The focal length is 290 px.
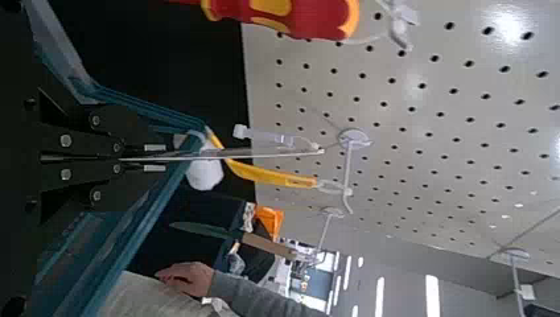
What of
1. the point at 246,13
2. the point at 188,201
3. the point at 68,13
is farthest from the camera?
the point at 188,201

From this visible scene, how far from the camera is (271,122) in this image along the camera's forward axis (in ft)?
1.204

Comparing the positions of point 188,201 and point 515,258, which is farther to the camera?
point 188,201

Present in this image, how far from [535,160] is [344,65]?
0.231 meters

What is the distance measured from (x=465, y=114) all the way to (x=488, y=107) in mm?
19

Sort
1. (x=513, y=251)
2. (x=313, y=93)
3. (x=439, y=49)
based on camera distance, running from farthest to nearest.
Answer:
(x=513, y=251) → (x=313, y=93) → (x=439, y=49)

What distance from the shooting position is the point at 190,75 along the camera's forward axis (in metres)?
0.368

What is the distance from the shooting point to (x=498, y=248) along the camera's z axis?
17.38 inches

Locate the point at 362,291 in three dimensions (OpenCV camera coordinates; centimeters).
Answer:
(110.5, 177.8, 391.2)

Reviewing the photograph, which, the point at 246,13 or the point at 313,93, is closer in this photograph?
the point at 246,13

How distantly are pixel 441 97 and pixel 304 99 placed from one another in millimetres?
140

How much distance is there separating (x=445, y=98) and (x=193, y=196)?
1.360 meters

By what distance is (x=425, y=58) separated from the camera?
25.7cm

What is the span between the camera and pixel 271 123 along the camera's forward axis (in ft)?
1.209

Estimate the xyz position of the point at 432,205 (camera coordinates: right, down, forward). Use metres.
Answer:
(0.213, 0.062, 0.403)

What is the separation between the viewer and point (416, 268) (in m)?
3.230

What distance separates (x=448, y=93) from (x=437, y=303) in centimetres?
356.2

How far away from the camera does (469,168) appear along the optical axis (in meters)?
0.336

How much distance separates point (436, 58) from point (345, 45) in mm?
82

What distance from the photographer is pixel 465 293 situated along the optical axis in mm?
2929

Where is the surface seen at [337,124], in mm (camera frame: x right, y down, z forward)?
(66, -44, 342)

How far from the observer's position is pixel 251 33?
28.6cm

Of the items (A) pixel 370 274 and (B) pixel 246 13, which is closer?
(B) pixel 246 13
